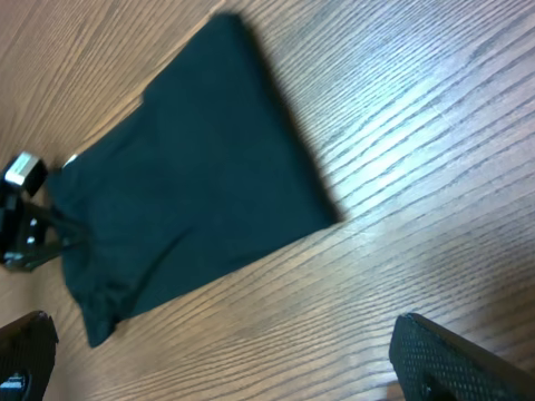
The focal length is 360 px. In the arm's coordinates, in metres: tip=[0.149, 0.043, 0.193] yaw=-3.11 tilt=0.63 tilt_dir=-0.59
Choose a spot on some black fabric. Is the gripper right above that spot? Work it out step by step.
Black fabric: pixel (193, 193)
Going straight down, the gripper lands at: (365, 227)
Offset right in the image ≈ -0.152 m
Offset up in the image ≈ 0.022 m
Image right, in the arm's axes = (cos(yaw), sin(yaw)) = (cos(-3.11), sin(-3.11)) = (-1.000, -0.032)
Image up, in the arm's axes = (-sin(yaw), cos(yaw)) = (0.032, -1.000)
Move = offset right × image right + offset up × image up = -0.152 × (-1.000, -0.032) + 0.022 × (0.032, -1.000) = (0.153, -0.017) m
New position = tip + move = (0.149, 0.043) + (0.153, -0.017) = (0.302, 0.026) m
Distance to move = √(0.153² + (-0.017)²) = 0.154 m
Lined up (within 0.02 m)? 0.154 ≥ 0.02, so no
